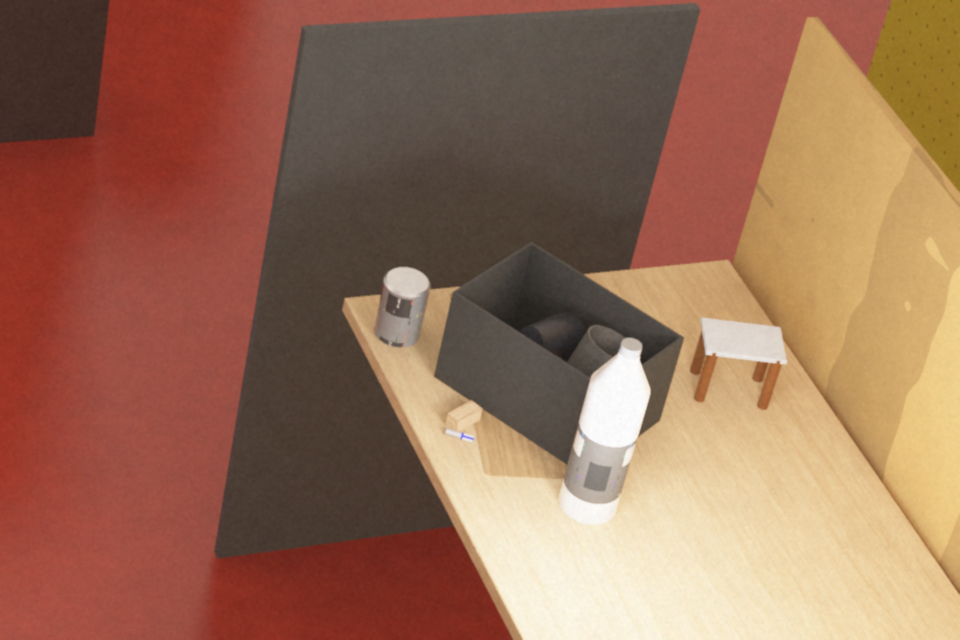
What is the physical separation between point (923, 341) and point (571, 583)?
26.38 inches

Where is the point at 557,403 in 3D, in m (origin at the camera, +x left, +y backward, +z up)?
(-0.116, -4.078, -0.125)

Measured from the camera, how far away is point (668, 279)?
4538 millimetres

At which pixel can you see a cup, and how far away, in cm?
(557, 333), 415.0 cm

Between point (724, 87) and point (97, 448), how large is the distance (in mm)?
2127

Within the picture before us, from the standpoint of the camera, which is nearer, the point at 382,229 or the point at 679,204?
the point at 382,229

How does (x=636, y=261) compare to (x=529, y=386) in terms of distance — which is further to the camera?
(x=636, y=261)

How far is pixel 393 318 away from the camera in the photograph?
4.227 metres

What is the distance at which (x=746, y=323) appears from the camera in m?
4.308

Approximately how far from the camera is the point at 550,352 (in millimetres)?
4050

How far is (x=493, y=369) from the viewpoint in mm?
4135

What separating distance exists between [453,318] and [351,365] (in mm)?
768

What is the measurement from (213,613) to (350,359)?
54.0cm

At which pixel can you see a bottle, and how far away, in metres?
(605, 437), 3.923 metres

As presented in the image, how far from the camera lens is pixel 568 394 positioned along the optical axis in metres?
4.056

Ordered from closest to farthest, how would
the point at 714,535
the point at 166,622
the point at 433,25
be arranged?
1. the point at 714,535
2. the point at 433,25
3. the point at 166,622

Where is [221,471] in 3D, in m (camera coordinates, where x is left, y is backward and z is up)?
(0.502, -5.270, -0.294)

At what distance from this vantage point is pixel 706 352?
4235mm

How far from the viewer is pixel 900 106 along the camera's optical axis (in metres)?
6.602
